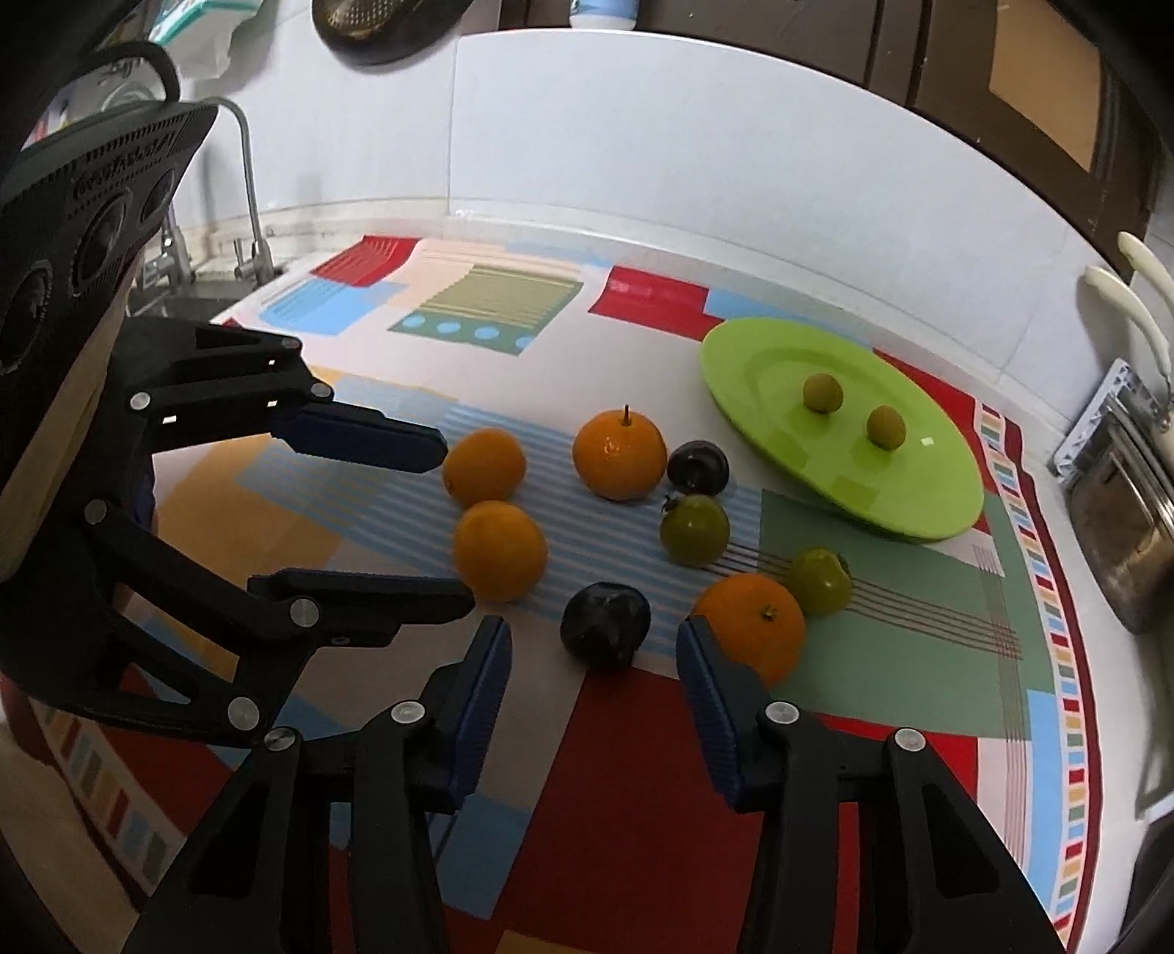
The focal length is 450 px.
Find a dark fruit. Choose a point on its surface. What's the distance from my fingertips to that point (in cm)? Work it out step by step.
Where the fingertips would meet: pixel (597, 629), depth ~ 12.9 cm
Dark fruit: pixel (605, 617), depth ~ 13.6 cm
Ahead = object depth - fingertip depth = 13.6 - 12.9 = 0.7 cm
Right of the fingertips ~ 0.3 cm
Down from the fingertips ~ -0.2 cm
Distance = sqrt(ahead**2 + right**2 + down**2) = sqrt(0.7**2 + 0.3**2 + (-0.2)**2) = 0.8 cm
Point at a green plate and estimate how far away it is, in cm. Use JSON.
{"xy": [923, 492], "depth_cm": 22.3}
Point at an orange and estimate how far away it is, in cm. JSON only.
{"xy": [756, 617], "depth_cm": 13.1}
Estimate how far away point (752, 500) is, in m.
0.211
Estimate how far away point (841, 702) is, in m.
0.145
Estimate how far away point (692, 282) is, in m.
0.352
